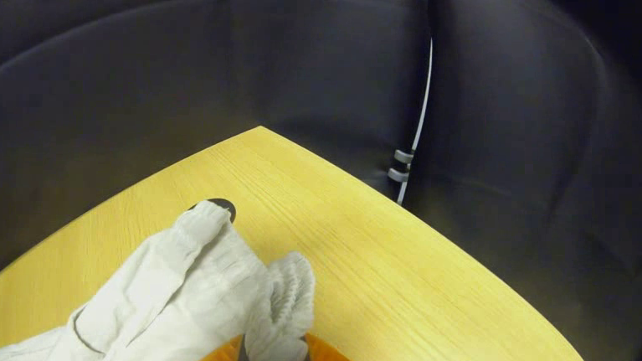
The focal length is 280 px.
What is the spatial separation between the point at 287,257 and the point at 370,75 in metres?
0.318

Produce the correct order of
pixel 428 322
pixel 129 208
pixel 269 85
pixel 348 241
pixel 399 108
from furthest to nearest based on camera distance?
pixel 399 108, pixel 269 85, pixel 129 208, pixel 348 241, pixel 428 322

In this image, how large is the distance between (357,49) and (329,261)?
1.043 feet

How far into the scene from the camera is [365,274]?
6.95 inches

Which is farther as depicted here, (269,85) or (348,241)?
(269,85)

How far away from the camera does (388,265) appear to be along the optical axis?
18.3 centimetres

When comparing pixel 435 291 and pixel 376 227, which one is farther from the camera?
pixel 376 227

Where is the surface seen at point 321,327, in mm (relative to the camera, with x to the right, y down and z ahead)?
(4, 101, 143)

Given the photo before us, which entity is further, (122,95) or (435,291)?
(122,95)

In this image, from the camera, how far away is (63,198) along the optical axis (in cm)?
20.4

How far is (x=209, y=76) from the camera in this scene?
26.7cm

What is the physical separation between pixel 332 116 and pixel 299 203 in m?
0.212

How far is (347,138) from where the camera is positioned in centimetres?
42.8

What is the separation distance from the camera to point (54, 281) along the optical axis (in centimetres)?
15.3

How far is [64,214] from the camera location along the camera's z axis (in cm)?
21.3

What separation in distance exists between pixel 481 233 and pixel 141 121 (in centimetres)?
51.5

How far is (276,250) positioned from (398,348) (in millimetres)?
120

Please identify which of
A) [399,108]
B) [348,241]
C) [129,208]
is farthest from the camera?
[399,108]

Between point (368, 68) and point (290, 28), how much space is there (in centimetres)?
12.8

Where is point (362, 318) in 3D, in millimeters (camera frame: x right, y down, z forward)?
(30, 96, 148)

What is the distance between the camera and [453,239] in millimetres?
426

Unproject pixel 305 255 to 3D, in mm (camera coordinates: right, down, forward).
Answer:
(-11, 62, 191)

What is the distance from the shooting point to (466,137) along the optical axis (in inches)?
13.92
